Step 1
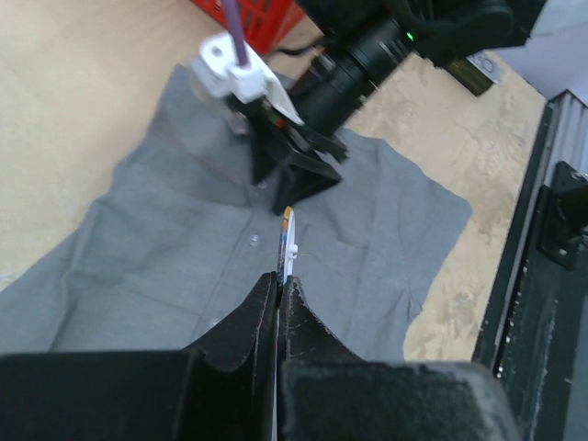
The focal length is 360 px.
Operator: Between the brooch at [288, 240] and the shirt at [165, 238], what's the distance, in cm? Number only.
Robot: 24.9
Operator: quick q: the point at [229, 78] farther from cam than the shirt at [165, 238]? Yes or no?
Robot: no
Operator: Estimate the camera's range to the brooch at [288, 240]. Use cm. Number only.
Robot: 14.6
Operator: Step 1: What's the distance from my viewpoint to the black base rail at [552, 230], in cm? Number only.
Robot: 55.9
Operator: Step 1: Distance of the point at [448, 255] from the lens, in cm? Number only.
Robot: 48.3
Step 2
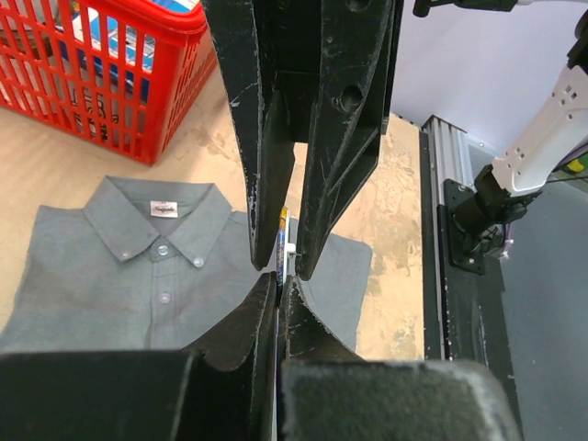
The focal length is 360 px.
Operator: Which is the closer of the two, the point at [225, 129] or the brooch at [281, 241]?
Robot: brooch at [281, 241]
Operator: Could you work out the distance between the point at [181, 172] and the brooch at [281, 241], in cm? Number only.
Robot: 39.5
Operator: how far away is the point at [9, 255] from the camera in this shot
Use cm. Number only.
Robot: 36.6
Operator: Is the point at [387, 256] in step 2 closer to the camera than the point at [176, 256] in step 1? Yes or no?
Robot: no
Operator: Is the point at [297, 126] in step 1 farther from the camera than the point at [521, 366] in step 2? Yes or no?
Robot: no
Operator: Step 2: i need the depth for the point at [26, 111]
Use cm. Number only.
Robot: 43.2
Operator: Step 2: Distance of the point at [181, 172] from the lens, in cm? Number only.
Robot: 49.8
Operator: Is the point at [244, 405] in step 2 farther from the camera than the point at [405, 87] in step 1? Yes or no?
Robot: no
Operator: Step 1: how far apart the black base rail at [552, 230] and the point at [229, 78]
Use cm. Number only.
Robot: 56.2
